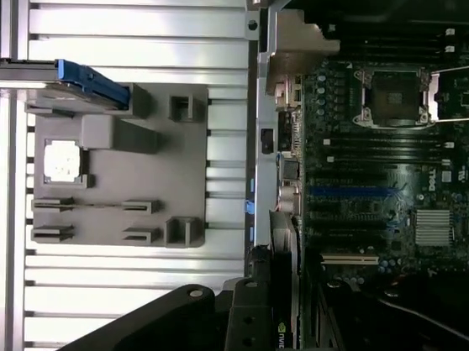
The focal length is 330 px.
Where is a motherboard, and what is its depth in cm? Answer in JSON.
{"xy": [404, 180], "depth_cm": 40.5}
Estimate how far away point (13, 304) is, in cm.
42.4
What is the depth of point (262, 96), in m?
0.255
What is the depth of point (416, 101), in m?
0.403
